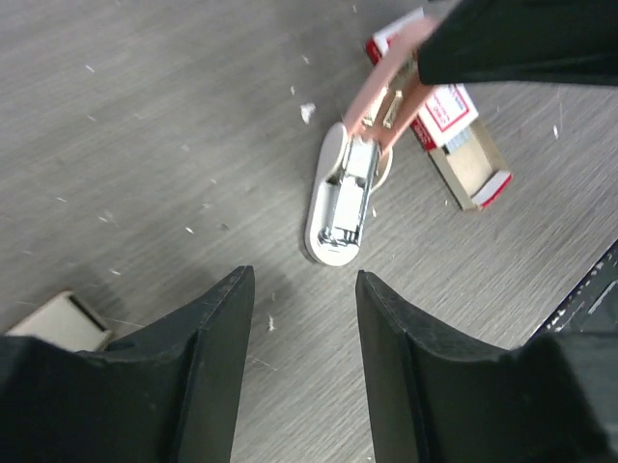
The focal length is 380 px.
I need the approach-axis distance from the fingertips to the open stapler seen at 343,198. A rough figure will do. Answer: Around 4cm.
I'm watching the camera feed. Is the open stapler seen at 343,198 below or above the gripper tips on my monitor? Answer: Above.
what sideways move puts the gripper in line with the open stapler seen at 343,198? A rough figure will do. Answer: Right: 2cm.
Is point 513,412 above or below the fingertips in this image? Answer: Below.
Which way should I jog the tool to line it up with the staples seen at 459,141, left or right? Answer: Right.
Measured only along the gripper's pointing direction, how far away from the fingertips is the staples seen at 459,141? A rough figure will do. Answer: Around 10cm.
